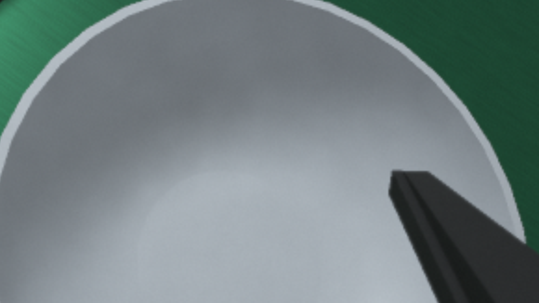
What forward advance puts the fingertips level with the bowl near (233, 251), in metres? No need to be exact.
0.10m
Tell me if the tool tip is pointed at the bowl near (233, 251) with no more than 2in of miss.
no
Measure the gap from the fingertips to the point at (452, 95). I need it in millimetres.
151mm
